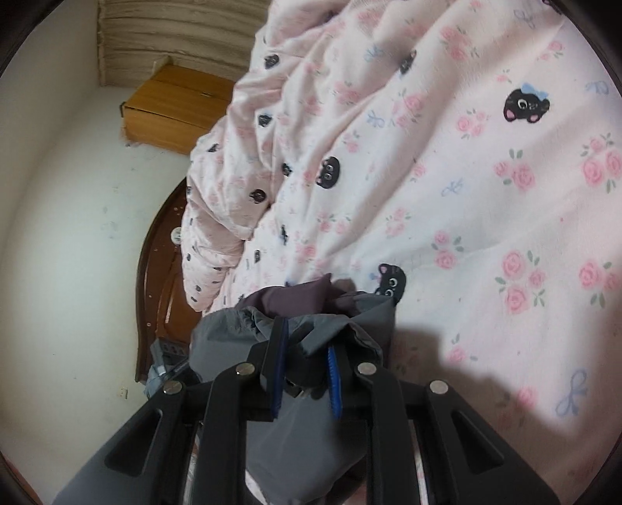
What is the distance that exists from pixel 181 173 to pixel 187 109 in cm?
55.4

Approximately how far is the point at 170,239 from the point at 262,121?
157.4cm

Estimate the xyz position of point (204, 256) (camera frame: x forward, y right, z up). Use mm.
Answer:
(791, -348, 20)

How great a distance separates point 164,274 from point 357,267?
5.583ft

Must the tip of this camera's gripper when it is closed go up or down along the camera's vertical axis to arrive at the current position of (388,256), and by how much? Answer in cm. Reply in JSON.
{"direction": "up", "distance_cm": 4.0}

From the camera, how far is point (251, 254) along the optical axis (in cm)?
52.6

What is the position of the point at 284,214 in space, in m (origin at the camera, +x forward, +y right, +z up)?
(0.349, -0.029, 0.070)

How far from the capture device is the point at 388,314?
14.2cm

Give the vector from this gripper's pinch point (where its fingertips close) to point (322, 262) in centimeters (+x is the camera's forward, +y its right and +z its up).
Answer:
(10.8, 1.7, 3.6)

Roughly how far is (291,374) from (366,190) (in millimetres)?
143

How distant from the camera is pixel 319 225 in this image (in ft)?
0.799

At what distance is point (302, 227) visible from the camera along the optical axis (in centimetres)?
30.2

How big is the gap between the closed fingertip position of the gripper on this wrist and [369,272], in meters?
0.071

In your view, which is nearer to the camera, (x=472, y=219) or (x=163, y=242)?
(x=472, y=219)

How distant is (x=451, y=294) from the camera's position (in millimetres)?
108

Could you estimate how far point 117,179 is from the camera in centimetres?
146.0

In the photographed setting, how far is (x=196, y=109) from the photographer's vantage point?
4.677 feet

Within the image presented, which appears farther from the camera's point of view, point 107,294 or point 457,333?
point 107,294

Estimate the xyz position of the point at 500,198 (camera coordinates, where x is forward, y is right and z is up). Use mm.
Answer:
(85, 96, 31)

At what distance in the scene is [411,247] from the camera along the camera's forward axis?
0.463 feet

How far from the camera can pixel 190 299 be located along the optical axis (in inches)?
40.84

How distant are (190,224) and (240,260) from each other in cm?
29.8

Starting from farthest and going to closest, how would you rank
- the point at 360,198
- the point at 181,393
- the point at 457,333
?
the point at 360,198 > the point at 457,333 > the point at 181,393

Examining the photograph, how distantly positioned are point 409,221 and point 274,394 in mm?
131

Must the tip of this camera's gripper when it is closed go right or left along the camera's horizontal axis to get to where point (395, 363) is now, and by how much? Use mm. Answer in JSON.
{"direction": "right", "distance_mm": 55}

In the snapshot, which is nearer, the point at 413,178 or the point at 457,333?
the point at 457,333

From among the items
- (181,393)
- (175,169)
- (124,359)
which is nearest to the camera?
(181,393)
